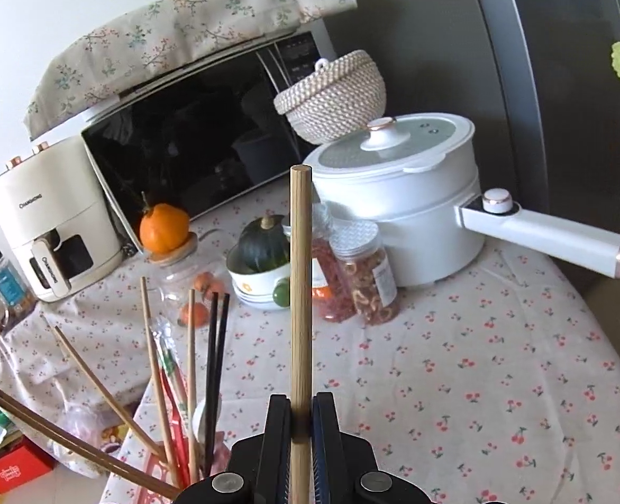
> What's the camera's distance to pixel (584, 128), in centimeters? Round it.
58 centimeters
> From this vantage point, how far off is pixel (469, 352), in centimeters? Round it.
39 centimeters
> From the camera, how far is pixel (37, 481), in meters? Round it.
0.77 meters
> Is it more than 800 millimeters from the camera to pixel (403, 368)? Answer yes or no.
No
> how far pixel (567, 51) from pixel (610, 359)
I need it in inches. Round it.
20 inches
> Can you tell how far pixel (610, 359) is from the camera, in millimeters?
304 millimeters
